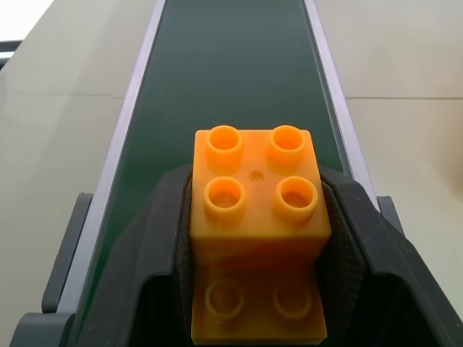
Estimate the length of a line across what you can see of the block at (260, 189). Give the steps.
Physical size ≈ 3.5 cm
Endpoints: (260, 130), (260, 266)
Apparent size = 266 - 130 = 136 px
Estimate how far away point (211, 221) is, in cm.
7.3
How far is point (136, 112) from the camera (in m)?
0.139
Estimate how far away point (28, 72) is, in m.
0.281
